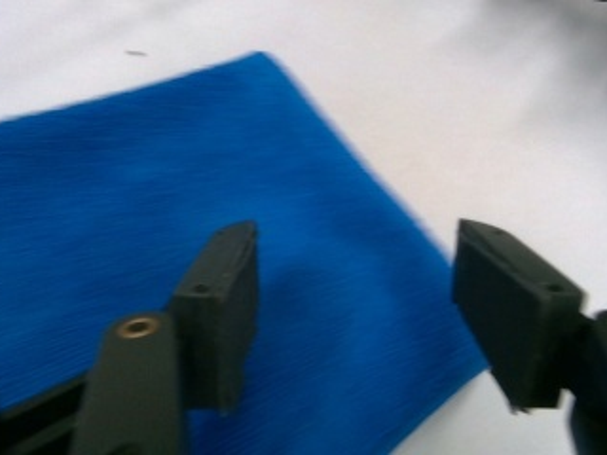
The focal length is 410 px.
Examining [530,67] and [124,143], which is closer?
[124,143]

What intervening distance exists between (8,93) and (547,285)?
8.26 inches

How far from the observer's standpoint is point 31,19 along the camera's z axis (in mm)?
199

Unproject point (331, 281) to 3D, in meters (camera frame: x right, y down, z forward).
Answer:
(0.010, 0.019, 0.144)

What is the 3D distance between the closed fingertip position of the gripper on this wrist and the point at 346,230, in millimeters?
44

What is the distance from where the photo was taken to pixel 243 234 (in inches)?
3.84

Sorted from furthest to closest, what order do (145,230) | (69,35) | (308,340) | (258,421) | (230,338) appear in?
1. (69,35)
2. (145,230)
3. (308,340)
4. (258,421)
5. (230,338)

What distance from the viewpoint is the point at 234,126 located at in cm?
17.4

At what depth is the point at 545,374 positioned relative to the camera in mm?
70

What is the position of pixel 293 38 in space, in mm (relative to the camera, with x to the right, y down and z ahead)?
(-6, -102, 222)

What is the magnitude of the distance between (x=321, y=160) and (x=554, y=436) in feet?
0.438

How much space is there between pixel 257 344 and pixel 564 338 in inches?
2.91

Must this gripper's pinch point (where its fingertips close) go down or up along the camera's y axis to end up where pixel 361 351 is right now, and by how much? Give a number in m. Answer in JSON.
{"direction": "down", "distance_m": 0.033}

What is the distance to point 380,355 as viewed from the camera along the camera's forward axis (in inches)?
5.15

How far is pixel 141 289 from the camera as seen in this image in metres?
0.127

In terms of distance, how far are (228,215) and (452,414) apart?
10.6cm

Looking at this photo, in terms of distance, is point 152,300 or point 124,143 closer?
point 152,300

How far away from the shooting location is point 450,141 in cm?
20.3

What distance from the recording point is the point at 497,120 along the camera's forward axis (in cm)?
21.6

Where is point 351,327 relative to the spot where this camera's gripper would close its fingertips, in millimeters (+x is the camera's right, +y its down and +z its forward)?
(4, 26, 24)

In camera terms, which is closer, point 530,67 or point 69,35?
point 69,35

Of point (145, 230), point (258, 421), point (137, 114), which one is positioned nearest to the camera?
point (258, 421)

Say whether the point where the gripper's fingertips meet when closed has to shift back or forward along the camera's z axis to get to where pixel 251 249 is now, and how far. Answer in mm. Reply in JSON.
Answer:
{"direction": "back", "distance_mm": 22}

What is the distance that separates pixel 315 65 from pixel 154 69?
80 mm

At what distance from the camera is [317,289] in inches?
5.60

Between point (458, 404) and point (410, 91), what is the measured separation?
0.502ft

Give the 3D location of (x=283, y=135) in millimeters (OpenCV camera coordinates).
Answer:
(-8, -39, 176)
